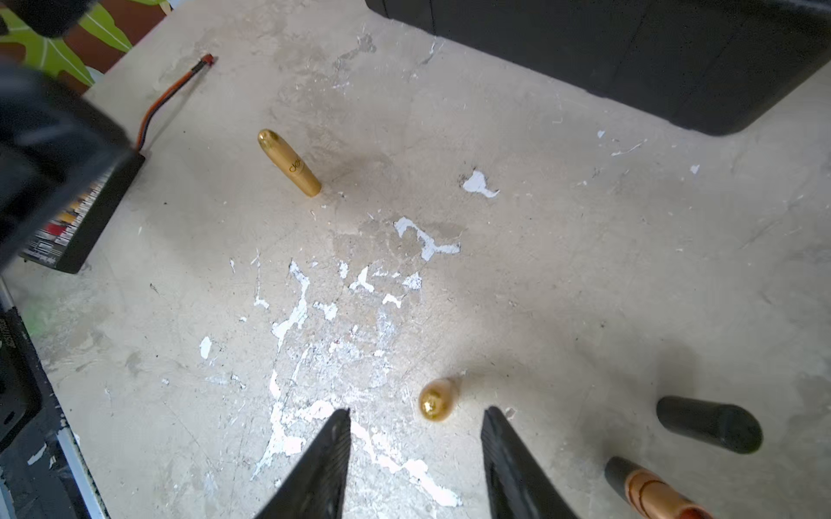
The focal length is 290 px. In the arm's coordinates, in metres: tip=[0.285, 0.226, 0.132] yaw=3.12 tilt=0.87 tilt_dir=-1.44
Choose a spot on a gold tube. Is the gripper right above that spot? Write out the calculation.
Gold tube: at (435, 400)
Spot straight below the gripper: (433, 412)
Error right in the image ≈ 0.001 m
Error up in the image ≈ 0.005 m
Image right, in the arm's axes = (cos(yaw), sin(yaw)) = (cos(3.12), sin(3.12)) = (-1.000, 0.022)
Image up, in the arm's axes = (-sin(yaw), cos(yaw)) = (-0.022, -1.000)
Move = error right × image right + error up × image up = 0.001 × (-1.000, 0.022) + 0.005 × (-0.022, -1.000) = (-0.001, -0.005) m
New position = tip + move = (0.285, 0.226) + (-0.001, -0.005) = (0.284, 0.221) m
Distance to move = √((-0.001)² + (-0.005)²) = 0.005 m
Lined up (within 0.02 m)? 0.005 < 0.02, so yes
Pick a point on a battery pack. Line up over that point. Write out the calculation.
Battery pack: at (85, 215)
Spot straight below the gripper: (433, 412)
Error right in the image ≈ -0.380 m
Error up in the image ≈ 0.166 m
Image right, in the arm's axes = (cos(yaw), sin(yaw)) = (cos(3.12), sin(3.12)) = (-1.000, 0.022)
Image up, in the arm's axes = (-sin(yaw), cos(yaw)) = (-0.022, -1.000)
Move = error right × image right + error up × image up = -0.380 × (-1.000, 0.022) + 0.166 × (-0.022, -1.000) = (0.376, -0.174) m
New position = tip + move = (0.285, 0.226) + (0.376, -0.174) = (0.661, 0.052) m
Distance to move = √(0.376² + (-0.174)²) = 0.414 m
Lined up to begin with (within 0.02 m)? 0.414 ≥ 0.02, so no
